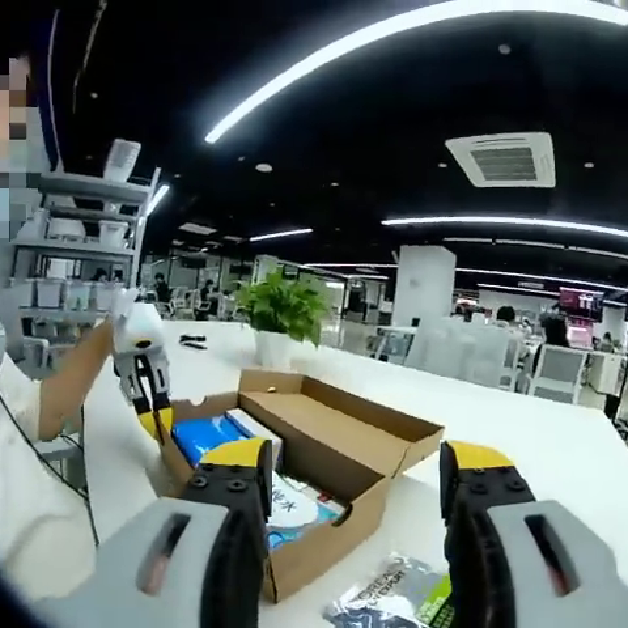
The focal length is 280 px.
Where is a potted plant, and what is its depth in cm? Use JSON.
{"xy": [285, 313], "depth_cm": 90.4}
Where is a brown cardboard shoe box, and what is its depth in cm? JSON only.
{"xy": [348, 444], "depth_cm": 32.4}
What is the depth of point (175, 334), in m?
1.218
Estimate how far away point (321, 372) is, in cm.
98.8
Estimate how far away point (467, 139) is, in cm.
181.0
